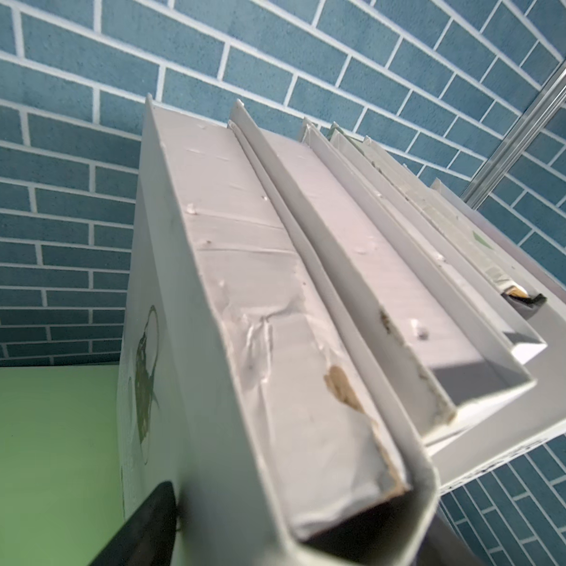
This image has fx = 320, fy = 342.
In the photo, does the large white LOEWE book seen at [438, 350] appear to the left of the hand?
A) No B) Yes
A
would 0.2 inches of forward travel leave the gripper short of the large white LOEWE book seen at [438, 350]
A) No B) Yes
B
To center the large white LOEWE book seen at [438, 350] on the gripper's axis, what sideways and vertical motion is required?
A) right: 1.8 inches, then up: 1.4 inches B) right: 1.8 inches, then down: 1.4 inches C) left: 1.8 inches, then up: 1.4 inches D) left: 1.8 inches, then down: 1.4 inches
A
